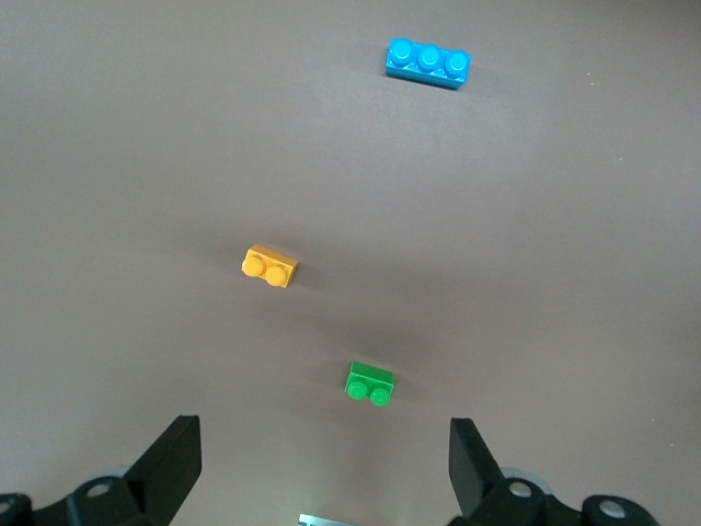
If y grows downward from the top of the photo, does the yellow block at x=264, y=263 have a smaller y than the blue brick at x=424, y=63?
no

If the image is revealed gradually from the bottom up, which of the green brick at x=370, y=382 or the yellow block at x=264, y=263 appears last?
the yellow block

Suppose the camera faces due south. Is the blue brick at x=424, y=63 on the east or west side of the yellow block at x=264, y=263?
west

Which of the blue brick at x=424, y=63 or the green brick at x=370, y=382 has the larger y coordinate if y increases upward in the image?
the blue brick

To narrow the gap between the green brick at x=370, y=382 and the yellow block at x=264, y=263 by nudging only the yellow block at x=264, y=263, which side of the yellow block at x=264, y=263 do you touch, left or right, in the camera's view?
left

